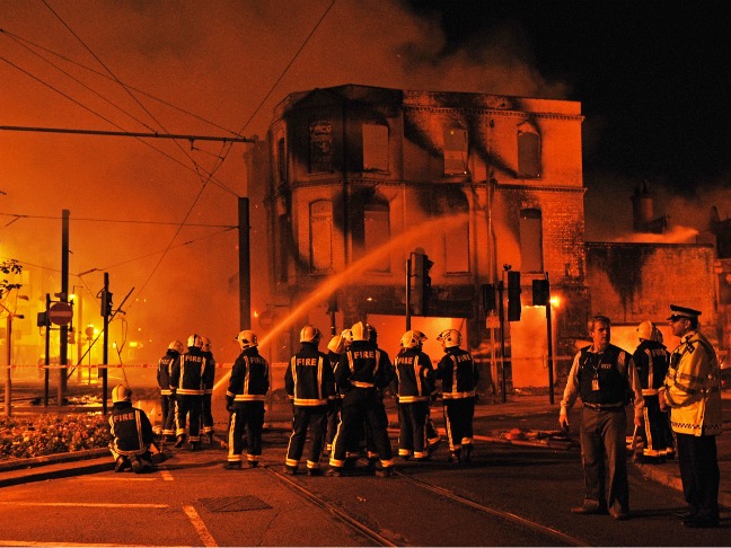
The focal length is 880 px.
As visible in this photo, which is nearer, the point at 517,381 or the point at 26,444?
the point at 26,444

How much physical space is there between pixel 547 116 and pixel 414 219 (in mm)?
7577

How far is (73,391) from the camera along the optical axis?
42724 millimetres

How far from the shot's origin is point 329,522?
8.06 m

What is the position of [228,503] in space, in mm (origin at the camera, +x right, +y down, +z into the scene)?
(-1442, 2415, 9215)

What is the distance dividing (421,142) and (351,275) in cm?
635

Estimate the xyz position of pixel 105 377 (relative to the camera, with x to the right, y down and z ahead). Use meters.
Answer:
(-6.53, 2.59, 22.00)

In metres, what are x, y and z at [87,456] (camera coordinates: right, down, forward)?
(-4.14, 2.71, 13.05)

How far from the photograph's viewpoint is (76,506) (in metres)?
9.14

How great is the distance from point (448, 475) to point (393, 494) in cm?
166

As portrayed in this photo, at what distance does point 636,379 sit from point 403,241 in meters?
27.6

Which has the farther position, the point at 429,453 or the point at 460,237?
the point at 460,237

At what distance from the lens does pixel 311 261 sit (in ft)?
118

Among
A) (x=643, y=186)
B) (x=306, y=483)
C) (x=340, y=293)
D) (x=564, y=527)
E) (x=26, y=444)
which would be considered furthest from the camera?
(x=643, y=186)

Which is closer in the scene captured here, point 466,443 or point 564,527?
point 564,527

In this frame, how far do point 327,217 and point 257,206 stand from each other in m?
15.2

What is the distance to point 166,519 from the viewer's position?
27.4ft

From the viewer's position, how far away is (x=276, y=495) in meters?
9.70

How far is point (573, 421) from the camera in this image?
19.3 m

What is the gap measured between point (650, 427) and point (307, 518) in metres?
5.66

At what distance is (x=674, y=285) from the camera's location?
39558 millimetres

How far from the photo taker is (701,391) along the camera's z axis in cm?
793

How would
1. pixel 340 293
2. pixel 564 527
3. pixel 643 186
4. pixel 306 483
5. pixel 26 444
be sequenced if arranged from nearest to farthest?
pixel 564 527, pixel 306 483, pixel 26 444, pixel 340 293, pixel 643 186
